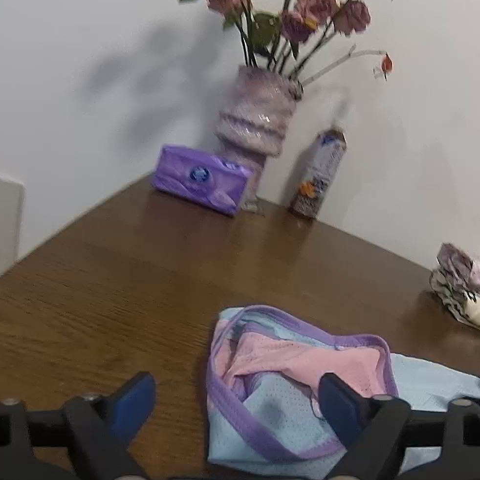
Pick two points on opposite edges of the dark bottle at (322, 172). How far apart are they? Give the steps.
Real size: about 5.7 cm
Opposite edges: (306, 166), (334, 177)
Size in the image = sqrt((334 - 306)^2 + (177 - 166)^2) = 30 px
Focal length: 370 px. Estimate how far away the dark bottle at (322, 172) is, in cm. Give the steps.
Depth = focal length * real size / size in the image = 370 * 5.7 / 30 = 70.3 cm
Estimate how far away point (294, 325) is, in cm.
26.4
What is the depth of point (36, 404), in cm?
15.5
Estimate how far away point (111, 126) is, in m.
0.695
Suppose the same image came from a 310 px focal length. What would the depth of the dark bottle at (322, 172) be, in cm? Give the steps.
Depth = focal length * real size / size in the image = 310 * 5.7 / 30 = 58.9 cm
